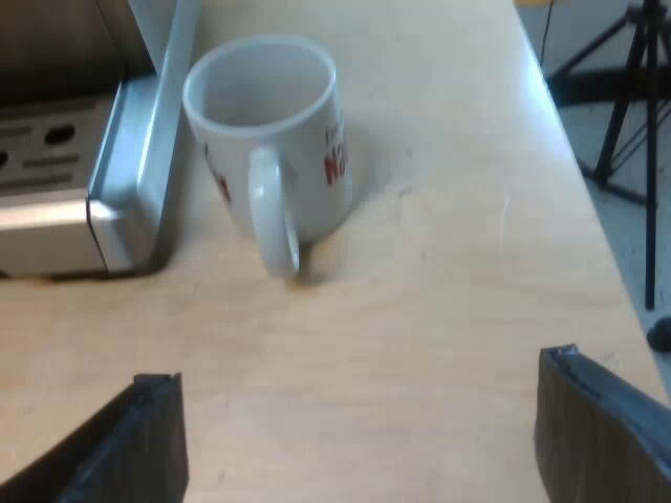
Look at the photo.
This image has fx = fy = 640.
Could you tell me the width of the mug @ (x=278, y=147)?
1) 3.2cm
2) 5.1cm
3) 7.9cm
3
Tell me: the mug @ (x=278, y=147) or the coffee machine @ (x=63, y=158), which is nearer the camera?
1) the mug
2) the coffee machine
1
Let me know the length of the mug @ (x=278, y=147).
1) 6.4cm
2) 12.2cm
2
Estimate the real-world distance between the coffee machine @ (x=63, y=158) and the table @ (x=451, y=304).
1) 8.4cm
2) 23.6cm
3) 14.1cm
2
